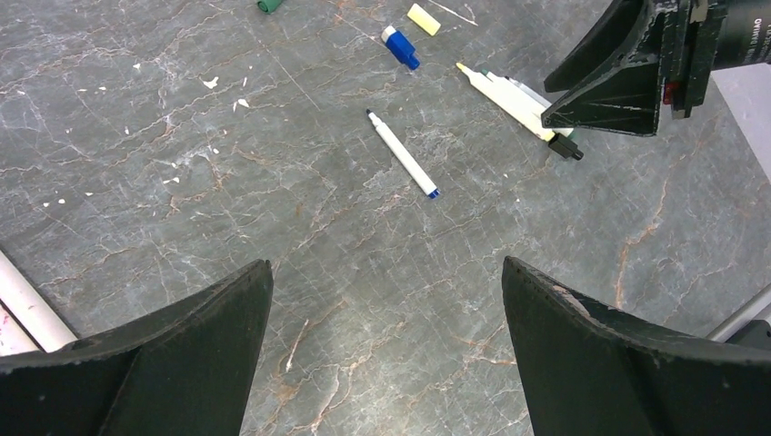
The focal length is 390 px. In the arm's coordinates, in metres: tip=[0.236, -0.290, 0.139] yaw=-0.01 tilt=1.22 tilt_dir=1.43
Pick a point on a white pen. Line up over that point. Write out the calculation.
White pen: pixel (403, 154)
Going straight down, the gripper lands at: (321, 303)
Error right in the image ~ 0.056 m
Error up in the image ~ 0.115 m
Image right, in the arm's axes = (cos(yaw), sin(yaw)) = (cos(-0.01), sin(-0.01)) = (1.000, -0.010)
Image up, in the arm's axes = (-sin(yaw), cos(yaw)) = (0.010, 1.000)
Move = error right * image right + error up * image up = 0.056 * (1.000, -0.010) + 0.115 * (0.010, 1.000) = (0.057, 0.114) m
New position = tip + move = (0.236, -0.290) + (0.057, 0.114) = (0.293, -0.176) m
Distance to move = sqrt(0.057**2 + 0.114**2) = 0.127 m
Lined up before moving (within 0.02 m)? 0.127 >= 0.02, so no
